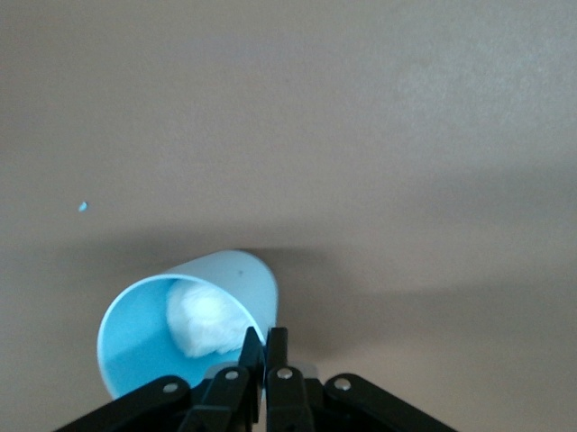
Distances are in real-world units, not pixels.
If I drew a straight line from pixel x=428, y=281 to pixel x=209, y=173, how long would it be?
5.8 inches.
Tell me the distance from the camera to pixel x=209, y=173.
8.3 inches.
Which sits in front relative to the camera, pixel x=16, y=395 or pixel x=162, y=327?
Pixel x=162, y=327.
